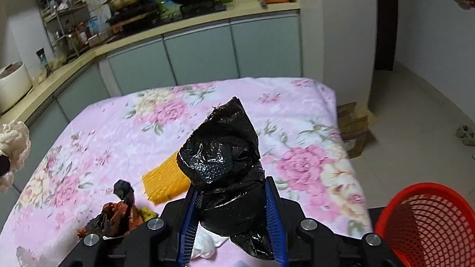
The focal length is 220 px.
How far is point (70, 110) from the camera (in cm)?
81.1
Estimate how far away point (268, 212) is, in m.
0.099
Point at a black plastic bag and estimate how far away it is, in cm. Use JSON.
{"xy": [219, 158], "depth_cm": 10.1}
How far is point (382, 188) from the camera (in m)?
0.901
